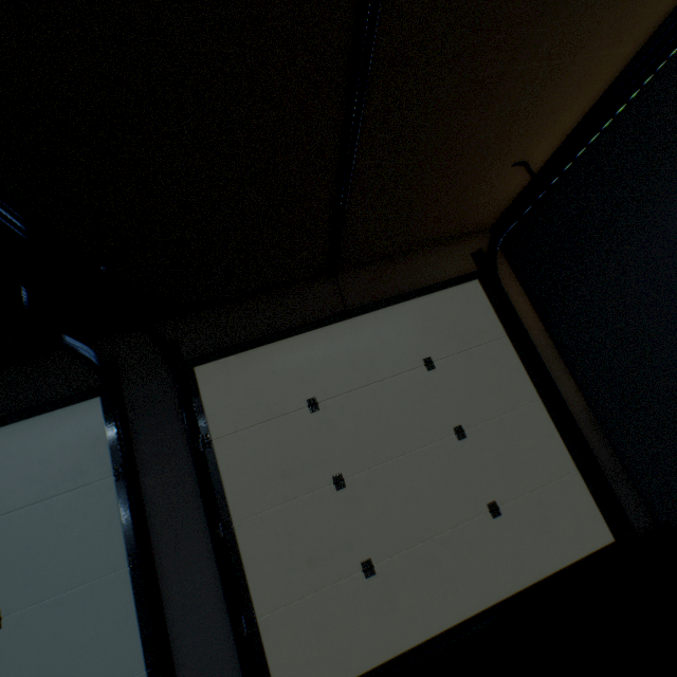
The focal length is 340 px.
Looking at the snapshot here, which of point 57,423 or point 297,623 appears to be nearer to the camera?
point 297,623

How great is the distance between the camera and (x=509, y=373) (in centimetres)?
253

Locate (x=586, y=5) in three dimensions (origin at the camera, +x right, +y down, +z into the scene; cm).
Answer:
(96, -129, 131)

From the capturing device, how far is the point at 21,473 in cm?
204

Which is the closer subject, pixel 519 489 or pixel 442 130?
pixel 442 130

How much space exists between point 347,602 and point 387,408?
45.7 inches

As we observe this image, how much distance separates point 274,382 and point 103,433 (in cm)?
111

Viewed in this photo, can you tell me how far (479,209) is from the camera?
2.55m

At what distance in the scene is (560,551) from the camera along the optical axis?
2180 mm

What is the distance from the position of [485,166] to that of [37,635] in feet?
12.0

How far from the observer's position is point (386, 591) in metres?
2.02

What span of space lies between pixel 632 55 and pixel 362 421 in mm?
2410

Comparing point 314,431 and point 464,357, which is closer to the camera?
point 314,431

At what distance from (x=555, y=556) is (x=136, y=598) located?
2.54m

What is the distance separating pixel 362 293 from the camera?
8.68 ft

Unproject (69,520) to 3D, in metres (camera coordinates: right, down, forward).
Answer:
(-1.58, 1.07, 1.99)

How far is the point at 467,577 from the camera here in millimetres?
2086

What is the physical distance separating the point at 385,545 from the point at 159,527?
1.38 m

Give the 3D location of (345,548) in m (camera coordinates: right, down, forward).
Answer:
(0.04, 1.29, 2.07)

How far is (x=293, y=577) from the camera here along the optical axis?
200 centimetres

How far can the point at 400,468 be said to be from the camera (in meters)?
2.25
